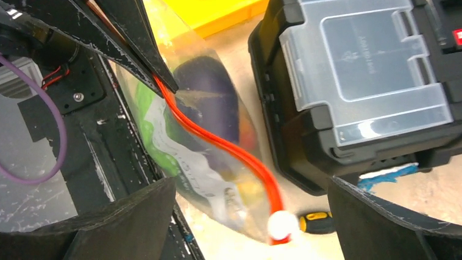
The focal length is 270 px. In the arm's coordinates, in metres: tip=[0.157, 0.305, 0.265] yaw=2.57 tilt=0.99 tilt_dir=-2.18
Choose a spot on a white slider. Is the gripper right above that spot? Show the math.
White slider: at (282, 224)
Going straight down, the gripper lands at: (246, 182)
Gap right in the picture ~ 0.019 m
Gap up in the picture ~ -0.024 m
Picture right, in the arm's axes = (cos(yaw), sin(yaw)) = (cos(2.57), sin(2.57)) = (-0.841, 0.541)
Picture up, in the arm's axes = (-sin(yaw), cos(yaw)) = (-0.541, -0.841)
Move = gap right * picture right + gap up * picture up = 0.019 * (-0.841, 0.541) + (-0.024) * (-0.541, -0.841) = (-0.003, 0.030) m
New position = tip + move = (0.157, 0.305) + (-0.003, 0.030) = (0.154, 0.335) m
Distance to move = sqrt((-0.003)**2 + 0.030**2) = 0.030 m
Lined up (within 0.02 m)? 0.030 >= 0.02, so no
